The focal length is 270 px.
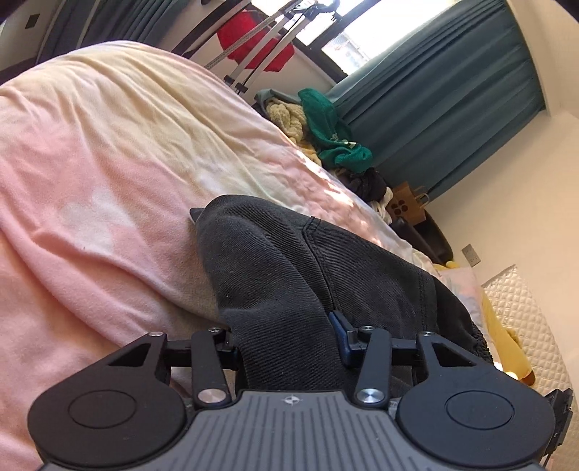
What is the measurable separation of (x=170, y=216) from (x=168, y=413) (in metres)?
0.20

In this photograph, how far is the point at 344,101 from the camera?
146.3 centimetres

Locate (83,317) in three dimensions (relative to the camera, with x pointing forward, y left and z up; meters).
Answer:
(0.118, 0.121, -0.037)

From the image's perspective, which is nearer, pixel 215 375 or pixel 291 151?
pixel 215 375

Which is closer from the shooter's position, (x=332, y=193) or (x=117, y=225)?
(x=117, y=225)

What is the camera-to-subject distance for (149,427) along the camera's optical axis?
4.5 cm

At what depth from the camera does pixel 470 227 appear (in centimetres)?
176.8

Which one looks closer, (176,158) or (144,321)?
(144,321)

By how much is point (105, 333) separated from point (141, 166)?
166mm

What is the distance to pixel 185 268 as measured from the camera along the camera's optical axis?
0.672 feet

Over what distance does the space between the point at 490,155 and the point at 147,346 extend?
262.3cm

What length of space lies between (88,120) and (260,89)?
4.887ft

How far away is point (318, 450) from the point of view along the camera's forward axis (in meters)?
0.04

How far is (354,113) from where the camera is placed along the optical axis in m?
1.54

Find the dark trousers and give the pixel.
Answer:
(290, 261)

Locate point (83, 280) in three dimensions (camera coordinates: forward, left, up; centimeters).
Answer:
(13.0, 12.9, -1.6)

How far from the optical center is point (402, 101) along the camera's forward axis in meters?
1.48

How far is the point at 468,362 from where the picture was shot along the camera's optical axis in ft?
0.24
